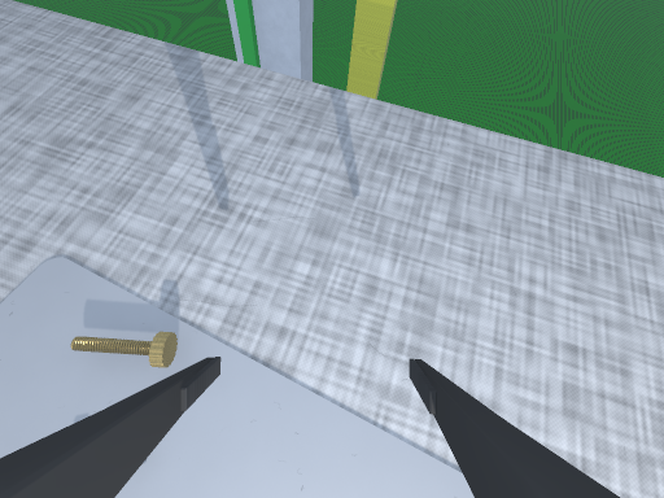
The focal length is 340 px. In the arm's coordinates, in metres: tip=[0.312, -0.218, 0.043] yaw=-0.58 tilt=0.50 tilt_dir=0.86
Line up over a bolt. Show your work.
Bolt: at (154, 349)
Going straight down, the gripper lands at: (312, 383)
Offset right in the image ≈ -0.086 m
Offset up in the image ≈ 0.012 m
Image right, in the arm's axes = (cos(yaw), sin(yaw)) = (cos(-0.58), sin(-0.58)) = (0.836, -0.548)
Image up, in the arm's axes = (-sin(yaw), cos(yaw)) = (0.548, 0.836)
Move = offset right · image right + offset up · image up = -0.086 · (0.836, -0.548) + 0.012 · (0.548, 0.836) = (-0.065, 0.057) m
Target = tip + move = (0.312, -0.218) + (-0.065, 0.057) = (0.247, -0.161) m
Length of the move = √((-0.065)² + 0.057²) = 0.086 m
Lined up already (within 0.02 m)? 0.086 ≥ 0.02, so no
